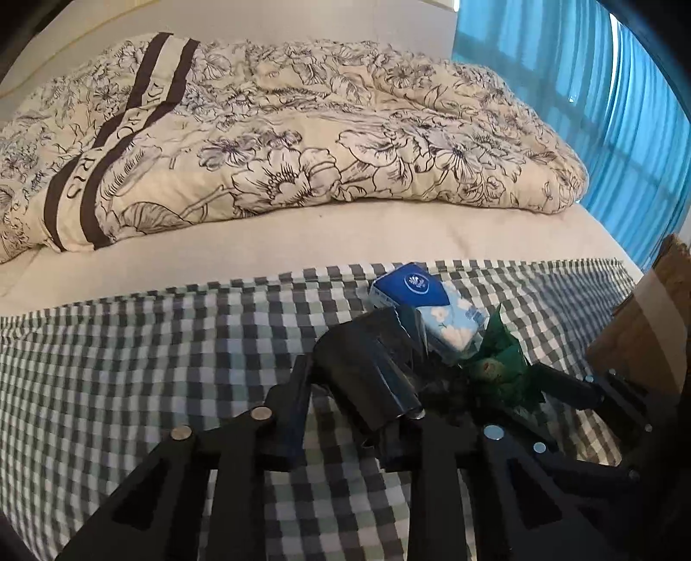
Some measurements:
Who is nearer to the camera, the point at (500, 421) or the point at (478, 346)? Format: JSON
Answer: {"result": "point at (500, 421)"}
Of the two, the point at (198, 231) and the point at (407, 368), which one is farther back? Format: JSON
Answer: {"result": "point at (198, 231)"}
From the camera, how far is the point at (450, 163)? Report lengths in centimeters. Format: JSON
Answer: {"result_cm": 26.9}
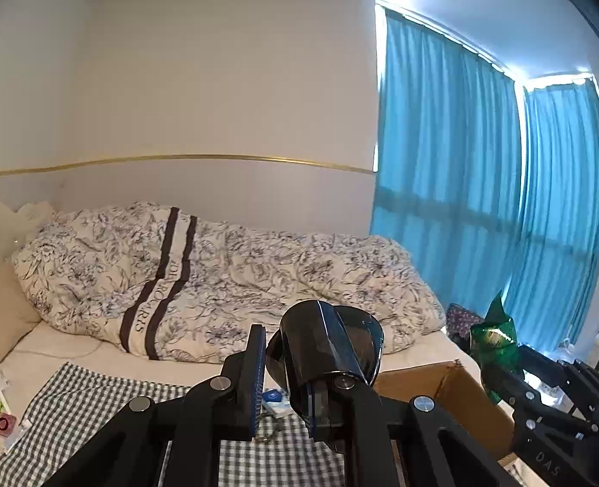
Who is nearer to the camera, the point at (242, 216) or the point at (266, 316)? Format: JSON
Answer: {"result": "point at (266, 316)"}
Of the two, the point at (382, 86) and the point at (469, 295), which one is farther back? Format: JSON
Answer: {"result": "point at (469, 295)"}
From the camera, how far is the point at (171, 276)? Report lengths in centimeters. Format: JSON
Answer: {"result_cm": 85.6}
